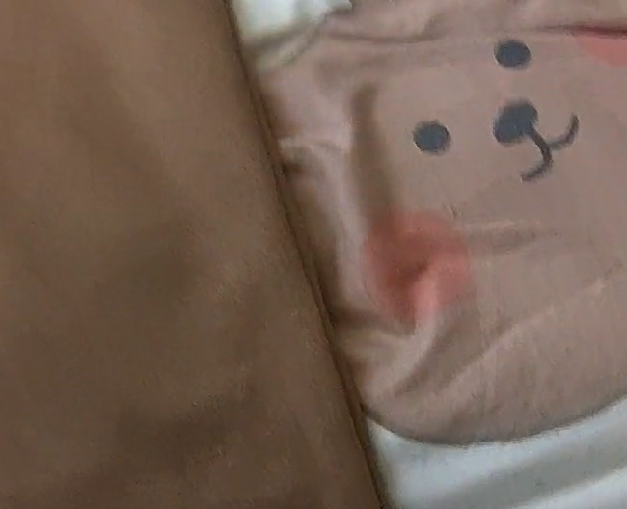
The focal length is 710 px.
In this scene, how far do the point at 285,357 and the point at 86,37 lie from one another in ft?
0.466

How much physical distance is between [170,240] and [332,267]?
0.053 metres

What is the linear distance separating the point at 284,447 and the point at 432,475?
0.153 ft

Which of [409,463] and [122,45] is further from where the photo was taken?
[122,45]

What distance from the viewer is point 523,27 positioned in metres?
0.232

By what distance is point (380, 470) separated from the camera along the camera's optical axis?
0.218m

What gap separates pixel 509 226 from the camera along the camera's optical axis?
0.224 meters

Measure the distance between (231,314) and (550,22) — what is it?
0.469 feet

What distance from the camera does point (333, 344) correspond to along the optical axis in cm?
22.6

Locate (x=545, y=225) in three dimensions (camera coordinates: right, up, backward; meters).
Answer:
(0.072, 0.011, -0.223)

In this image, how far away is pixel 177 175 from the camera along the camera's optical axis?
23.6 cm

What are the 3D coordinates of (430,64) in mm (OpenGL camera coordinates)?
(38, 64, -236)

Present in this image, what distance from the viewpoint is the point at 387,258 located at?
0.226 meters

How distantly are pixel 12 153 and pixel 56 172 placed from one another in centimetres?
2.3

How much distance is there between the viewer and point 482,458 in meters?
0.215

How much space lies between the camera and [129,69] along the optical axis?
0.814 ft

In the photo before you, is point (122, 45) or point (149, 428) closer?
point (149, 428)

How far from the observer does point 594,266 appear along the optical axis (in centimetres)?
21.9

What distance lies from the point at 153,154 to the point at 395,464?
127 mm

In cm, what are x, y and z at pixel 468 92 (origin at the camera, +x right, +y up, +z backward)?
(5.0, 5.4, -23.2)
